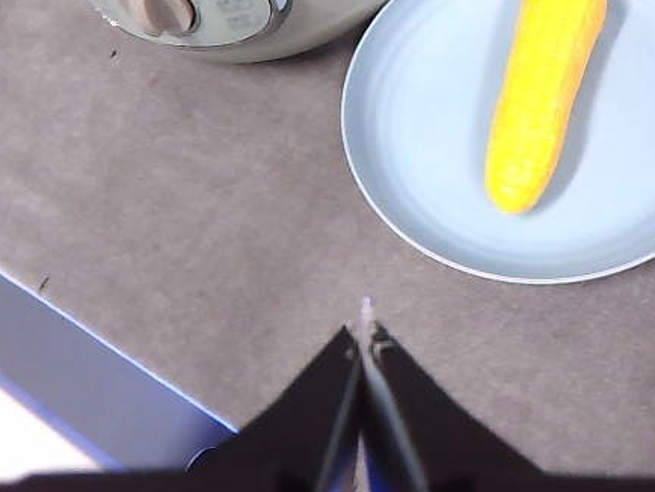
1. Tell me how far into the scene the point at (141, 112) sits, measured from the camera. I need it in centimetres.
42.8 centimetres
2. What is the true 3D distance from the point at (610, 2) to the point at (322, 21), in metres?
0.155 metres
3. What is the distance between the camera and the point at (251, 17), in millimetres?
343 millimetres
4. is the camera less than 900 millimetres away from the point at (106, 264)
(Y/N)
Y
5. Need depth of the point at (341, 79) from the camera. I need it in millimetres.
394 millimetres
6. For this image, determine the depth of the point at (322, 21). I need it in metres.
0.364 metres
